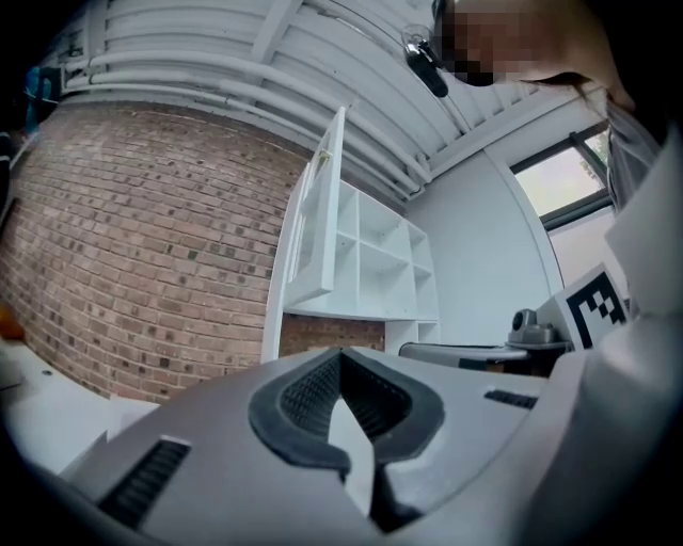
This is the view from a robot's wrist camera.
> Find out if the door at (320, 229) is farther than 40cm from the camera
no
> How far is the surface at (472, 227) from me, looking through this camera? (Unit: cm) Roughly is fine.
around 114cm
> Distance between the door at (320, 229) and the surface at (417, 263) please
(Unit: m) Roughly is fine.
around 1.08m
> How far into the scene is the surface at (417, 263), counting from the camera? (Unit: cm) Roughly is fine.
around 115cm
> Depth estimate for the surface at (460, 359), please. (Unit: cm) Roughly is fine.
around 8cm
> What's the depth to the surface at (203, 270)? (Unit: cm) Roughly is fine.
around 58cm
